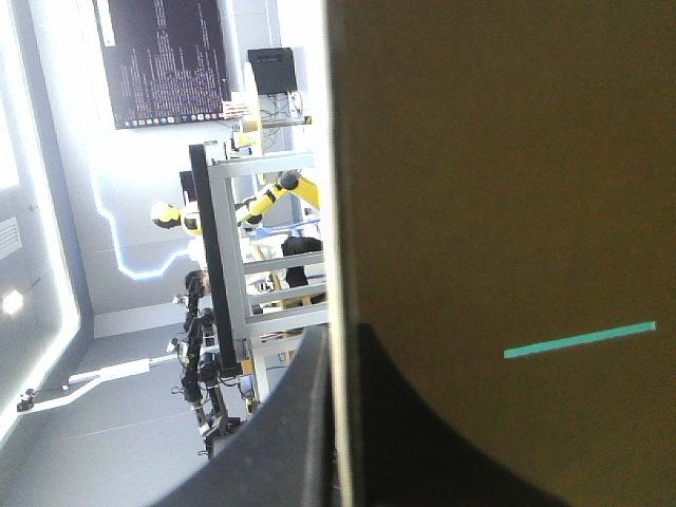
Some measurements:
How far do you reckon the spot at pixel (108, 374) is from the spot at pixel (16, 112)? Give it in feet.

9.4

Of the spot at pixel (196, 490) and the spot at pixel (161, 36), which one is farther from the camera?

spot at pixel (161, 36)

Taking 20 ft as the threshold, is the spot at pixel (108, 374) beyond it from the camera?

No

Does the spot at pixel (137, 188) sit beyond the 29 ft mark from the camera?

No

Give the depth of the spot at pixel (111, 79) relative to the camera. Give it in feet.

16.1

Any idea how far the spot at pixel (196, 490) is from the spot at pixel (111, 79)? Give it in feet.

17.8

depth of the spot at pixel (16, 112)
Give it in feet.

14.8

